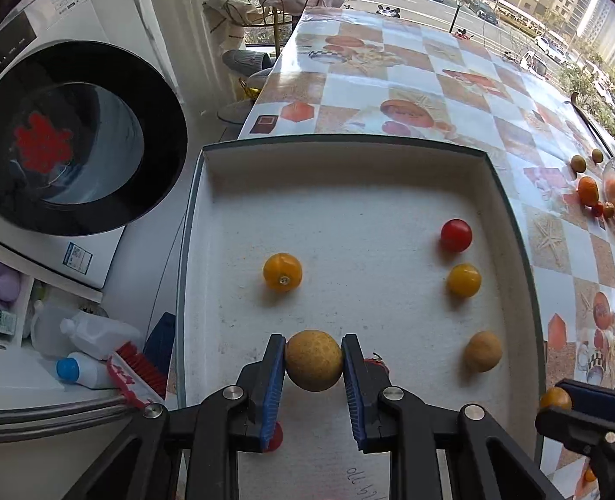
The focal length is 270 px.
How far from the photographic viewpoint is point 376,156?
0.579 ft

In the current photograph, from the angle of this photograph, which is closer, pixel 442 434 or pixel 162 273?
pixel 442 434

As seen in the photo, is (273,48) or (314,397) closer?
(314,397)

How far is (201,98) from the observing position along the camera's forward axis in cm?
92.4

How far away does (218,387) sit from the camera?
13.5 cm

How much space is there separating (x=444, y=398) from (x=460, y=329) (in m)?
0.046

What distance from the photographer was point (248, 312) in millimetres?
153

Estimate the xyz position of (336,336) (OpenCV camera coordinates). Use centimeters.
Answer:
(1.7, 4.9, 14.6)

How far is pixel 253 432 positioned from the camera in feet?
0.209

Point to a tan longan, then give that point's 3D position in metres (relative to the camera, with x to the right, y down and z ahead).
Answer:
(314, 360), at (0.003, 0.044, 0.101)

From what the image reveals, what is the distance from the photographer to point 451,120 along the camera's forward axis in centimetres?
22.5

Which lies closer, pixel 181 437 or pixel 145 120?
pixel 181 437

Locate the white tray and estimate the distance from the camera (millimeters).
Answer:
(346, 159), 178 millimeters

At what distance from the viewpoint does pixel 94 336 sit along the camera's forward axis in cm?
48.2

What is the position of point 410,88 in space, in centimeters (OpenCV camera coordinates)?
(11.1, -18.1, 24.3)

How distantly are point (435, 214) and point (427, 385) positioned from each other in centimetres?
11.8

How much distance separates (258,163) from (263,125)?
67 millimetres

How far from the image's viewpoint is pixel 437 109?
231mm

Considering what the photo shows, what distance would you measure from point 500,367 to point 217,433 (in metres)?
0.180

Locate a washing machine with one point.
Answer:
(72, 141)
